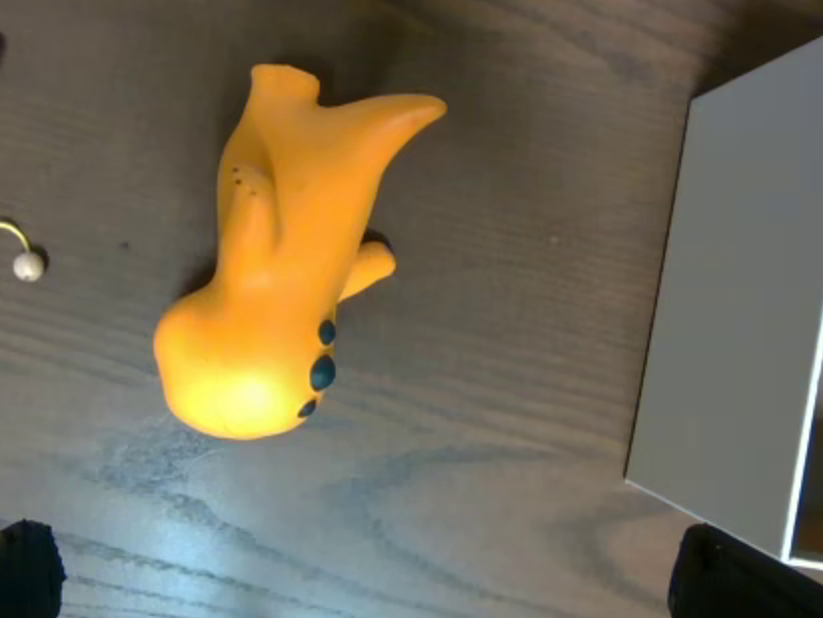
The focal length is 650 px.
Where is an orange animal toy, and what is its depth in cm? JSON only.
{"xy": [246, 331], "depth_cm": 22.6}
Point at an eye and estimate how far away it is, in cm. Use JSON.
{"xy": [322, 369], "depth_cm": 23.5}
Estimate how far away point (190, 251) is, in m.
0.284
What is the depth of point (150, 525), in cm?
28.7
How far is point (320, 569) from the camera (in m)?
0.298
